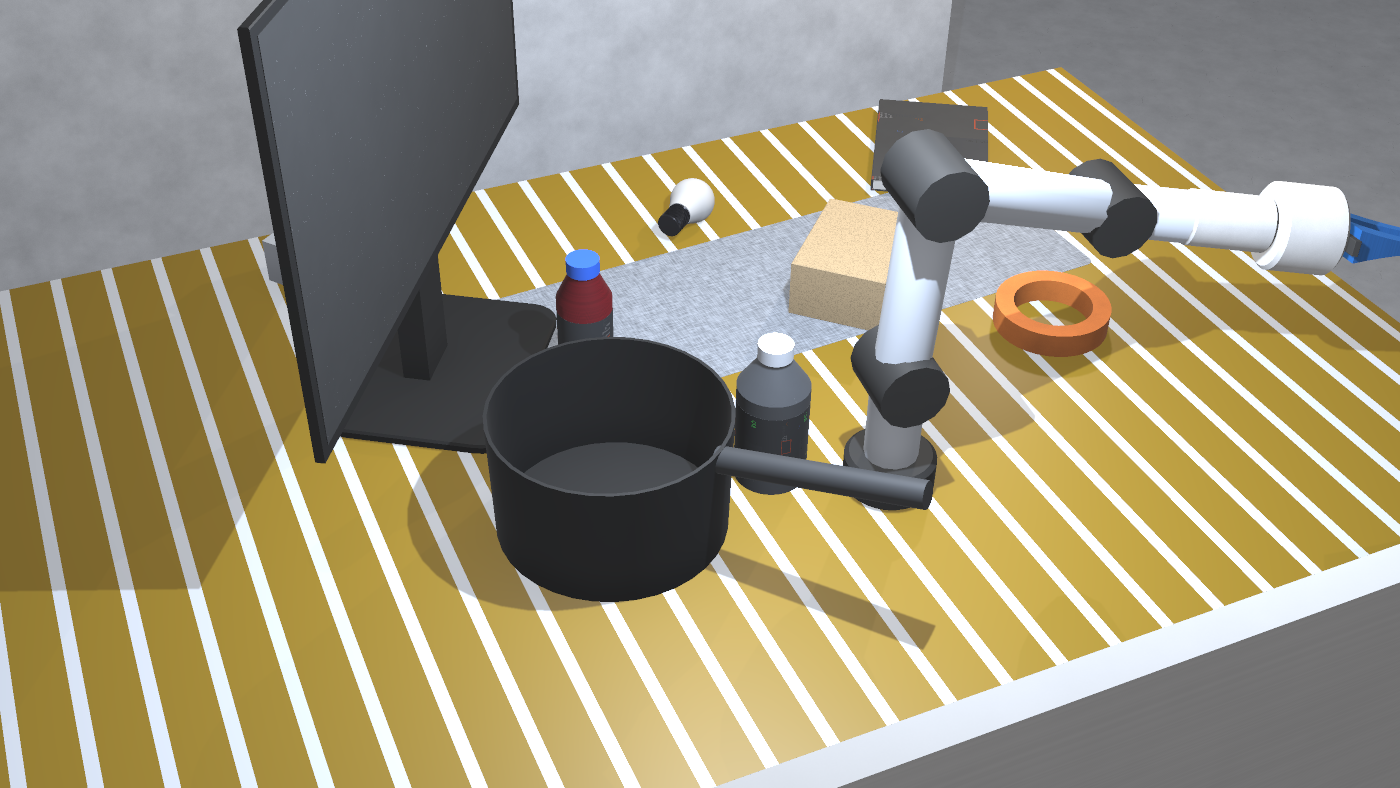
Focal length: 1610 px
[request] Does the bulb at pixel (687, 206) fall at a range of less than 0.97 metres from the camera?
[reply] Nope
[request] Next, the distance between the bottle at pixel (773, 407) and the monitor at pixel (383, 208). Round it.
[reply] 0.3 metres
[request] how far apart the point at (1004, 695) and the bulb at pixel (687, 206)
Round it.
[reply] 1.0 metres
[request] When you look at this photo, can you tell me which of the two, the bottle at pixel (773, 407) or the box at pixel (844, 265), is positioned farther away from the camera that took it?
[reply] The box
